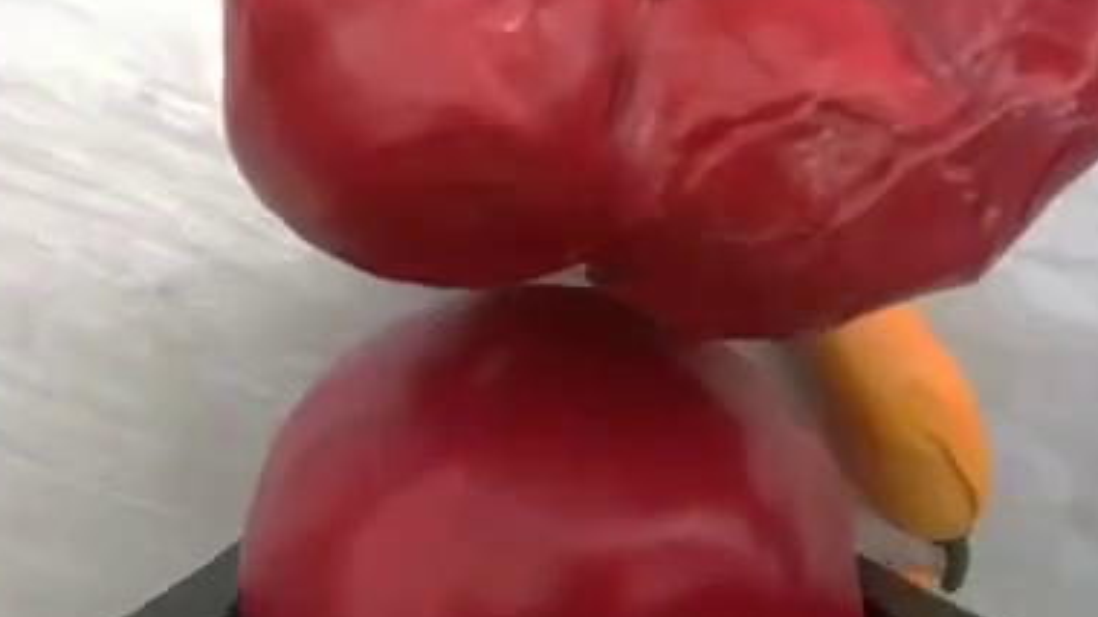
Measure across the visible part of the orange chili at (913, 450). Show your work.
Real size: about 1.7 cm
Edge pixels: (856, 477), (980, 420)
Size in the image = sqrt((980 - 856)^2 + (477 - 420)^2) = 136 px
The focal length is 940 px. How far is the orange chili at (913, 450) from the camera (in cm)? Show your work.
Distance from the camera = focal length * real size / size in the image = 940 * 1.7 / 136 = 11.8 cm
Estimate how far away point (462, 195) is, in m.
0.06
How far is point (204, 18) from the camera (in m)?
0.12
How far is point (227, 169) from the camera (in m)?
0.13
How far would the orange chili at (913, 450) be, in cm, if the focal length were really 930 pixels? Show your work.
Distance from the camera = focal length * real size / size in the image = 930 * 1.7 / 136 = 11.6 cm
